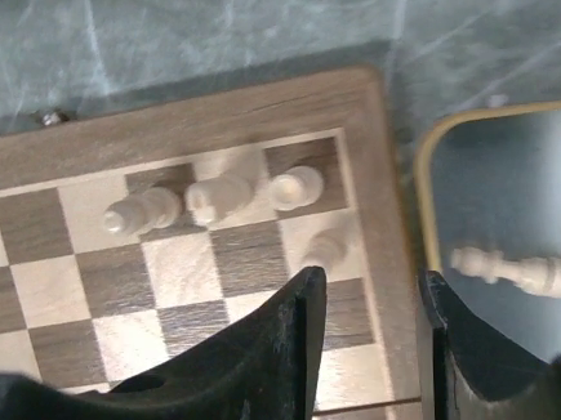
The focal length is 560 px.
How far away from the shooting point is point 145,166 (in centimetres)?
25.2

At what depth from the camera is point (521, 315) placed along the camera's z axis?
0.24 meters

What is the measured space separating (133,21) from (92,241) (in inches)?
3.95

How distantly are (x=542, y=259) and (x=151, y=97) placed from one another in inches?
7.50

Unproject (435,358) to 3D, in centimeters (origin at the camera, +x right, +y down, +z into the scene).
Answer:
(2.5, 2.4, 8.6)

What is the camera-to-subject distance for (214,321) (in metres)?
0.26

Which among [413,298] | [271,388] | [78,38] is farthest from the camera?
[78,38]

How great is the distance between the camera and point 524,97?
9.12 inches

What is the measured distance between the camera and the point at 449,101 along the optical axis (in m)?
0.24

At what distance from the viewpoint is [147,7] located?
26.7cm

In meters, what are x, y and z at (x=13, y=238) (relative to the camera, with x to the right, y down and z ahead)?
(-0.114, 0.013, 0.271)

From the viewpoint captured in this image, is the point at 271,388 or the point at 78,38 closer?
the point at 271,388

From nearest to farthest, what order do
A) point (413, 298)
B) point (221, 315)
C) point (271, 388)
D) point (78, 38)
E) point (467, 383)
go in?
point (467, 383) < point (271, 388) < point (413, 298) < point (221, 315) < point (78, 38)

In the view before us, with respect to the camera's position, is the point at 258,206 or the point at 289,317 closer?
the point at 289,317

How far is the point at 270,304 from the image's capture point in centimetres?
11.9

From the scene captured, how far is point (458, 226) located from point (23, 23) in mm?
219

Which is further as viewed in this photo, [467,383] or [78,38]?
[78,38]

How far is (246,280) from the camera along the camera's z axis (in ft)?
0.81

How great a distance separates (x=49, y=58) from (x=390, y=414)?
8.81 inches

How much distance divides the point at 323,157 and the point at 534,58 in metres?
0.10

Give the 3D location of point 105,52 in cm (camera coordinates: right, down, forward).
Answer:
(-7.8, -7.2, 27.5)

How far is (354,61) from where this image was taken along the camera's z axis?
24.8 cm

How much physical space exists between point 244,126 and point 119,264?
3.25 inches
